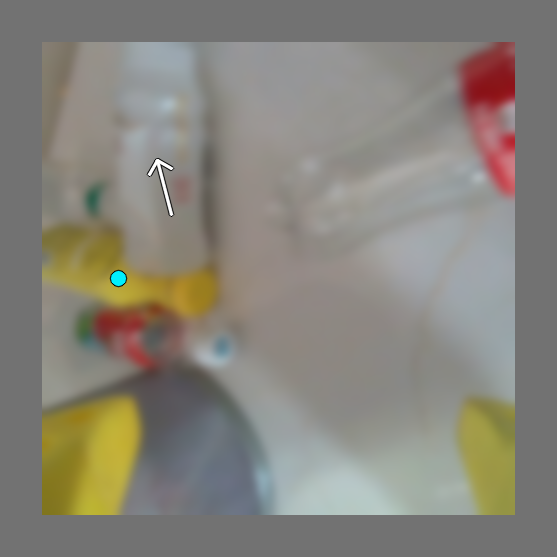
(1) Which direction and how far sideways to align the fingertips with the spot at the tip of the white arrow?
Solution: 10.0 cm left, roughly.
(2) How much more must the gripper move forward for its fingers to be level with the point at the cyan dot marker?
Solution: The point at the cyan dot marker is 23.5 cm ahead.
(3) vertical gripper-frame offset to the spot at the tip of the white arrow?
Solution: Shift 2.4 cm up to line up.
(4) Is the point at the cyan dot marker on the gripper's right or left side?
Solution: The point at the cyan dot marker? left.
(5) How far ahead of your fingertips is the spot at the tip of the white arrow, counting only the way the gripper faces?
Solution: Looks like 21.2 cm.
